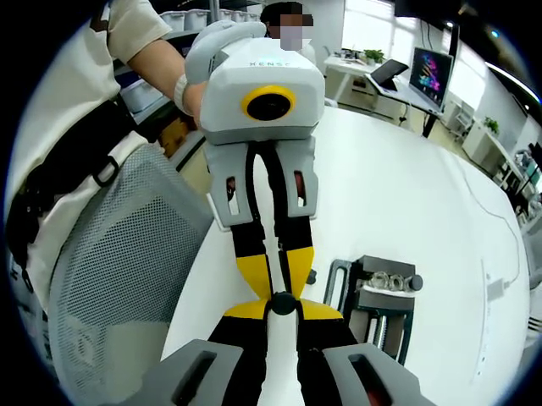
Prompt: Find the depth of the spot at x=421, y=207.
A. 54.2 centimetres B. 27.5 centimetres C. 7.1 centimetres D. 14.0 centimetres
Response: B

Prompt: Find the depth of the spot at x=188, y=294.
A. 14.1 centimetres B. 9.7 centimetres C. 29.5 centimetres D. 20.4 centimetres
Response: D

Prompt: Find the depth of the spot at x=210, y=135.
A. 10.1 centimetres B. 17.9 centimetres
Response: A

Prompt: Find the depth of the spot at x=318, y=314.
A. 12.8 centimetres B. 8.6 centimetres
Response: B

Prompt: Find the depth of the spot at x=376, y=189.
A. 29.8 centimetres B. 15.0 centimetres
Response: A

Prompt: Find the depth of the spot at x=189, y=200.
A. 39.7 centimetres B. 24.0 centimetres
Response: B

